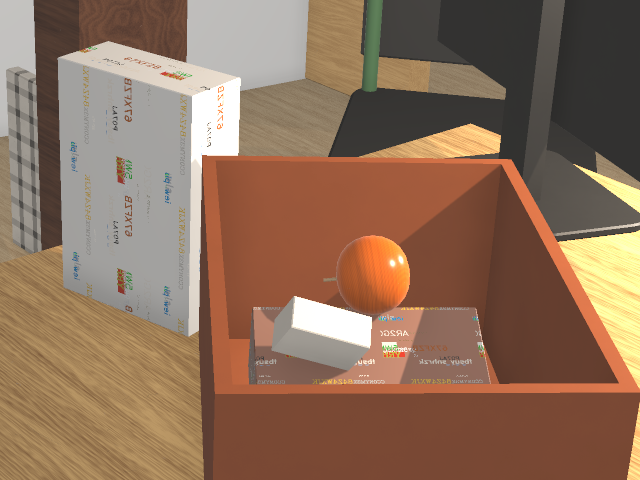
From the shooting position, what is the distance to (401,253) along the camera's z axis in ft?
3.651

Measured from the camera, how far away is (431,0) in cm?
263.4

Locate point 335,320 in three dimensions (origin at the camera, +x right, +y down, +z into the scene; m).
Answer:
(0.011, 0.058, 1.062)

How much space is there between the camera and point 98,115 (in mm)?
1258

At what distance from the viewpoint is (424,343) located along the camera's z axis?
111.9cm

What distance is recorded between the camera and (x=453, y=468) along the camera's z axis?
2.988 feet

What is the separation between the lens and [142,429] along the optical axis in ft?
3.760

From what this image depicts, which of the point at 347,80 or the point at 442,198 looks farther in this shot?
the point at 347,80

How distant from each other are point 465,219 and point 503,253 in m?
0.050

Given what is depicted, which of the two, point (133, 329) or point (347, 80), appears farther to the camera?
point (347, 80)

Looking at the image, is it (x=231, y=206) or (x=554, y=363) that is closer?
(x=554, y=363)

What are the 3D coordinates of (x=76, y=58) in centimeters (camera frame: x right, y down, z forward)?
(-20.9, -15.6, 126.2)

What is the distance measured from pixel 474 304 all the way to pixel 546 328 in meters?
0.206

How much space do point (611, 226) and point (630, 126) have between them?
15.5 centimetres

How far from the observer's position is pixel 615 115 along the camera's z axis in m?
1.422

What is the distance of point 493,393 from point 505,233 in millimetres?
342

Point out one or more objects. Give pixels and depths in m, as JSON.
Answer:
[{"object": "box", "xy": [321, 333], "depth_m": 1.051}]

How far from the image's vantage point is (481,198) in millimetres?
1243
